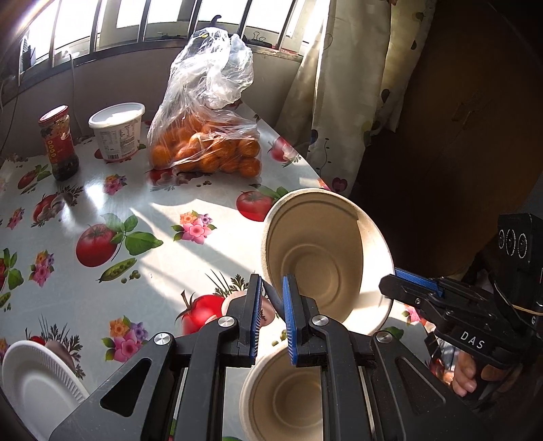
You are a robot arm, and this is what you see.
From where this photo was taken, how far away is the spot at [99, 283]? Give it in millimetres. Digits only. 176
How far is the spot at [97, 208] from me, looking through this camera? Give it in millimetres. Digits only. 235
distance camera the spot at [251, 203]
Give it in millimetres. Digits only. 322
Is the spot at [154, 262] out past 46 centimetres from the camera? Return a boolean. false
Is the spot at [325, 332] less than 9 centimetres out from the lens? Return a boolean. true
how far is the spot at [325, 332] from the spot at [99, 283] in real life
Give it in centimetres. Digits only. 24.4
